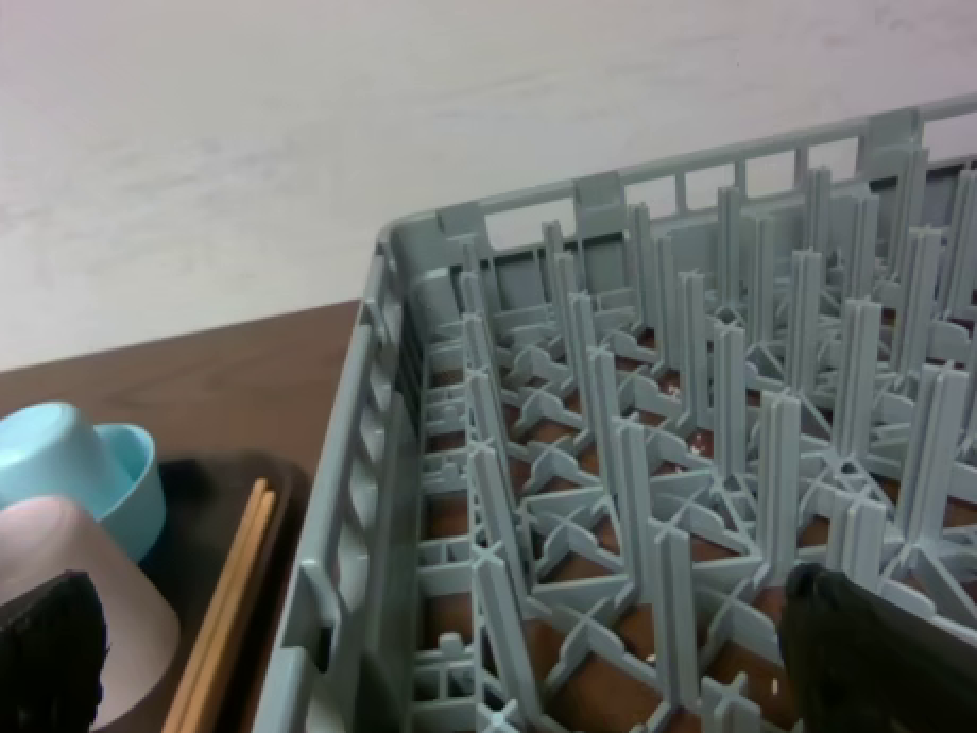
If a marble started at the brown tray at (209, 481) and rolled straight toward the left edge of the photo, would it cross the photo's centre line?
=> No.
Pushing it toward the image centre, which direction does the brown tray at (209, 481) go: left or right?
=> Right.
